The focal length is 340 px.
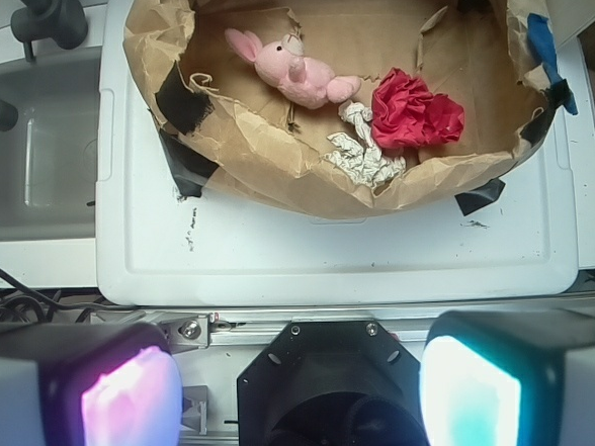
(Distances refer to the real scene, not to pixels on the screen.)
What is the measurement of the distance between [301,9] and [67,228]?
28.2cm

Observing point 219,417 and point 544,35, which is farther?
point 219,417

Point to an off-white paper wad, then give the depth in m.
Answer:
[363, 157], 0.239 m

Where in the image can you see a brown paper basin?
(273, 176)

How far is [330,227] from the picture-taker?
0.885 feet

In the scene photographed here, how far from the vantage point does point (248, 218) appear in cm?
27.0

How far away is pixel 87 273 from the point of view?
271 mm

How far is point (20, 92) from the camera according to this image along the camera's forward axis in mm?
294

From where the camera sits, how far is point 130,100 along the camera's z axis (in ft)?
0.911

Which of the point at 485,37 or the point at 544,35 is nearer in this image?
the point at 544,35

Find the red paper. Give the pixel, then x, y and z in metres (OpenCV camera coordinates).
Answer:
(415,110), at (0.081, -0.077, 0.229)

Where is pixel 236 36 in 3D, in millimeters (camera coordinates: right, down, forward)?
(-47, -143, 250)

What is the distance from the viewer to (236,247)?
0.268 m

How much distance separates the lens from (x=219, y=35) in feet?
0.922

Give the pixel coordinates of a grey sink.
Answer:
[30,160]

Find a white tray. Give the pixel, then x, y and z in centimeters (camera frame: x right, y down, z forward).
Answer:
[335, 250], at (3.0, 2.2, 26.8)

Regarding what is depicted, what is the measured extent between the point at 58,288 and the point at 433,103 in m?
0.333

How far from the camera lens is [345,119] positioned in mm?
262

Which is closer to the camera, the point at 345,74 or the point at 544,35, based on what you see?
the point at 544,35

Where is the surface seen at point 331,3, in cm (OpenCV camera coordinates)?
(3.0, -19.2, 28.5)

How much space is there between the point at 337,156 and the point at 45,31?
29.0 centimetres

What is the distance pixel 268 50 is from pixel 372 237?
0.164 metres

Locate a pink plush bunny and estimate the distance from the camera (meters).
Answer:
[293,69], 0.240 meters
